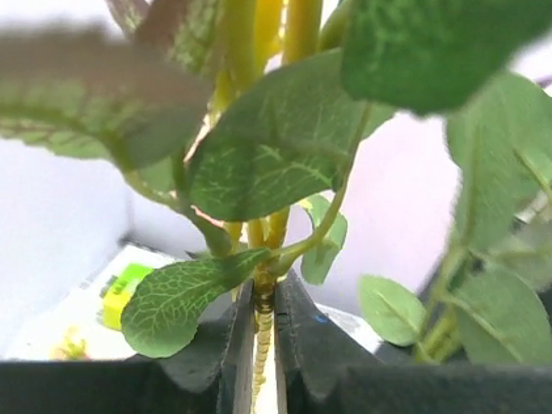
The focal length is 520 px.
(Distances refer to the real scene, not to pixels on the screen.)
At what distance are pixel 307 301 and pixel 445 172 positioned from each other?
0.68 m

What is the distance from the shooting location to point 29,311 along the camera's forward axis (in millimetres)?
740

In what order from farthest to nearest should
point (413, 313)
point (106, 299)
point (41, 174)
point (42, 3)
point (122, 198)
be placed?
point (122, 198) → point (106, 299) → point (41, 174) → point (42, 3) → point (413, 313)

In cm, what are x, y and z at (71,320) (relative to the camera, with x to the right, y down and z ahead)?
(-31.6, 17.5, 78.6)

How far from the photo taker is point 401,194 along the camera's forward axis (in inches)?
30.53

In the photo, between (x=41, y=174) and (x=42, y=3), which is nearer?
(x=42, y=3)

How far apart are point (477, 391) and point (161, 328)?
6.8 centimetres

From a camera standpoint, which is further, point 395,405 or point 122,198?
point 122,198

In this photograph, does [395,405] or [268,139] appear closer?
[395,405]

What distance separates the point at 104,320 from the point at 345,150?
0.77 metres

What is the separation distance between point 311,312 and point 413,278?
0.78 meters

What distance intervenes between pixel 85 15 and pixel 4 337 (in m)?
0.46

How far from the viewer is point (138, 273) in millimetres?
818

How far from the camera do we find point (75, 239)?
0.81 m

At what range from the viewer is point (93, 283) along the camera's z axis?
0.86 m

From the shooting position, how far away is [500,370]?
0.110 feet

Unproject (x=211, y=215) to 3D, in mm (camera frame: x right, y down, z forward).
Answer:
(-12, 2, 97)

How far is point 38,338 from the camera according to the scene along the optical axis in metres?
0.75

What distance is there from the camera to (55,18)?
2.121ft

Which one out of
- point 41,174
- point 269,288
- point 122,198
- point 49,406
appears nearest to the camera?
point 49,406

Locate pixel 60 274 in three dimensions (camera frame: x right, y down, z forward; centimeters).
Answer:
(-33.7, 10.6, 79.8)

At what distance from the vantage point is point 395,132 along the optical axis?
28.77 inches

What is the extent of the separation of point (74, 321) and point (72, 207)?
17.6cm
